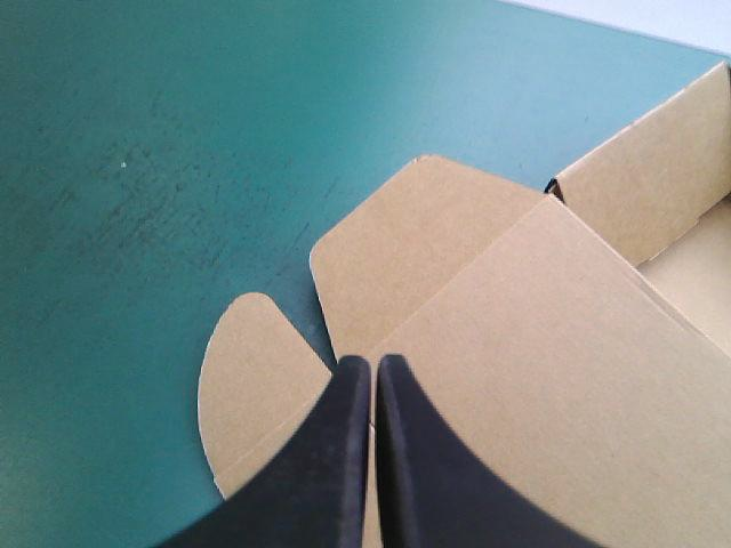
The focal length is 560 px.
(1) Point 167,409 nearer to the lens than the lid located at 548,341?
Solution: No
